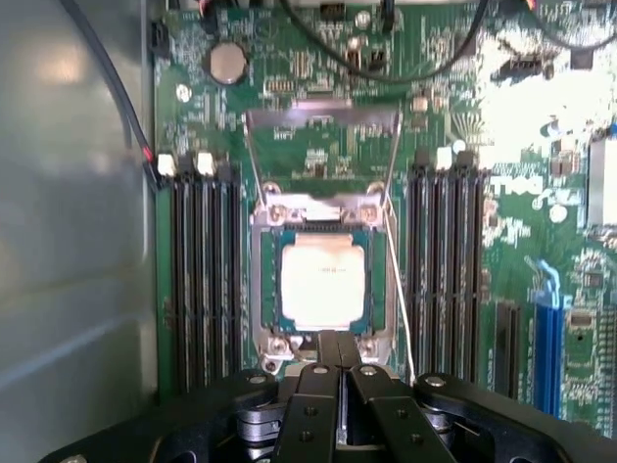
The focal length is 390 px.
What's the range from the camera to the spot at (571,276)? 20.0 cm.
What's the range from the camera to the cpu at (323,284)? 19.8 cm.
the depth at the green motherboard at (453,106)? 20.0 cm.
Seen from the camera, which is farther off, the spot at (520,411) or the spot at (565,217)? The spot at (565,217).
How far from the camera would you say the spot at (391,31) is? 19.8 cm.
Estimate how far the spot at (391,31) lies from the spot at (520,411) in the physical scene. 18.2 cm.
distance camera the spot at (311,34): 17.8 cm.
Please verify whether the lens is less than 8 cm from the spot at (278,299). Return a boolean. False
